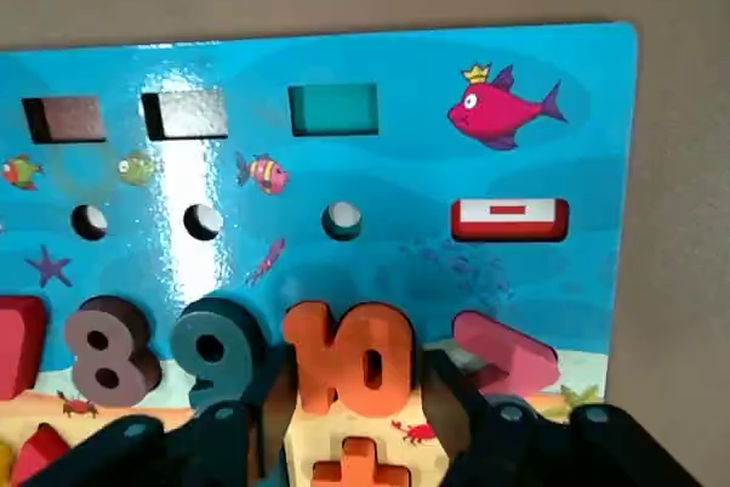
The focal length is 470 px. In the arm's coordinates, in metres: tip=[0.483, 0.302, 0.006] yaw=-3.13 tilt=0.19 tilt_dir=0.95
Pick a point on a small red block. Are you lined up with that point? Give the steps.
Small red block: pixel (22, 313)
Where the gripper would land: (364, 362)
Error right in the picture ≈ -0.114 m
Error up in the picture ≈ 0.016 m
Picture right, in the arm's axes = (cos(yaw), sin(yaw)) = (cos(-3.13), sin(-3.13)) = (-1.000, -0.012)
Picture up, in the arm's axes = (-sin(yaw), cos(yaw)) = (0.012, -1.000)
Move = error right × picture right + error up × picture up = -0.114 × (-1.000, -0.012) + 0.016 × (0.012, -1.000) = (0.114, -0.015) m
Goal = tip + move = (0.483, 0.302) + (0.114, -0.015) = (0.597, 0.287) m
Length of the move = √(0.114² + (-0.015)²) = 0.115 m
Lined up (within 0.02 m)? 0.115 ≥ 0.02, so no
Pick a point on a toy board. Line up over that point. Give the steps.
Toy board: pixel (434, 174)
Where the gripper would land: (364, 362)
Error right in the picture ≈ 0.022 m
Error up in the picture ≈ 0.065 m
Picture right, in the arm's axes = (cos(yaw), sin(yaw)) = (cos(-3.13), sin(-3.13)) = (-1.000, -0.012)
Picture up, in the arm's axes = (-sin(yaw), cos(yaw)) = (0.012, -1.000)
Move = error right × picture right + error up × picture up = 0.022 × (-1.000, -0.012) + 0.065 × (0.012, -1.000) = (-0.021, -0.065) m
Goal = tip + move = (0.483, 0.302) + (-0.021, -0.065) = (0.462, 0.237) m
Length of the move = √((-0.021)² + (-0.065)²) = 0.068 m
Lined up before the move (within 0.02 m)? 0.068 ≥ 0.02, so no
